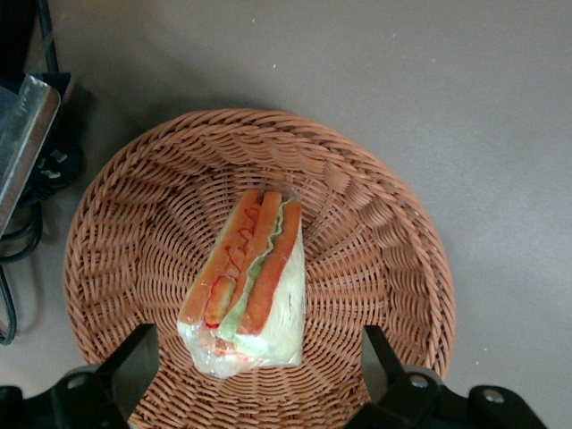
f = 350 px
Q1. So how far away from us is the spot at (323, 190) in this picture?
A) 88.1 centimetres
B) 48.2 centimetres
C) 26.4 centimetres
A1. C

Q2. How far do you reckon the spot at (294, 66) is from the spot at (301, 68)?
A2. 0.6 centimetres

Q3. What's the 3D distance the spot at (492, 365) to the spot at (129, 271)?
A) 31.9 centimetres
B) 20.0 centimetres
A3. A

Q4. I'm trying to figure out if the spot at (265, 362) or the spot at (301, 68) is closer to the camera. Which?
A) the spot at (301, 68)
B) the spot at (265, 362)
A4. B

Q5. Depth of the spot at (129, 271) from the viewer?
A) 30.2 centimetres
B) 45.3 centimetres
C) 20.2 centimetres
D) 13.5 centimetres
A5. A

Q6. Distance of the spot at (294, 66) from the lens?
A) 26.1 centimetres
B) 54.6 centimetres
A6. A

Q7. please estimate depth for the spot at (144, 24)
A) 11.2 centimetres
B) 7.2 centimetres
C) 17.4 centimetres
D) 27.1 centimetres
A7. D

